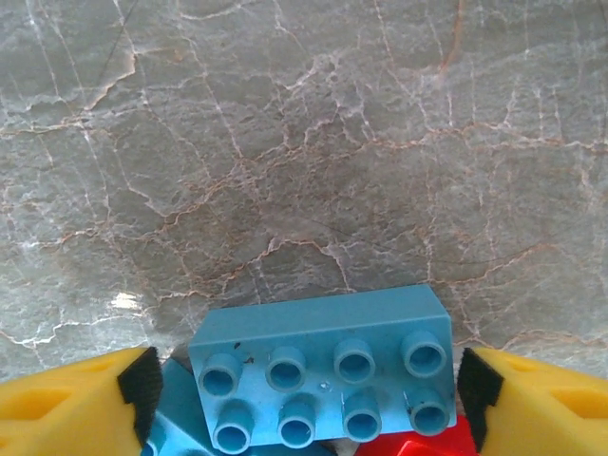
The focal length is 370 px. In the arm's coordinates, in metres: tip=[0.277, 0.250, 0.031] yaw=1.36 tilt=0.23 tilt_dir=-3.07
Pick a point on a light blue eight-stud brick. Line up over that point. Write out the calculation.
Light blue eight-stud brick: pixel (324, 366)
Going straight down, the gripper lands at: (309, 364)
Gap right in the image: about 0.004 m
Gap up in the image: about 0.002 m
Image right, in the arm's axes = (cos(yaw), sin(yaw)) = (cos(1.36), sin(1.36)) = (0.209, 0.978)
Image up, in the arm's axes = (-sin(yaw), cos(yaw)) = (-0.978, 0.209)
Move = gap right * image right + gap up * image up = 0.004 * (0.209, 0.978) + 0.002 * (-0.978, 0.209) = (-0.001, 0.004) m
New position = tip + move = (0.277, 0.250) + (-0.001, 0.004) = (0.276, 0.254) m
Length of the move = sqrt((-0.001)^2 + 0.004^2) = 0.004 m
Already lined up (within 0.02 m)? 0.004 < 0.02, so yes
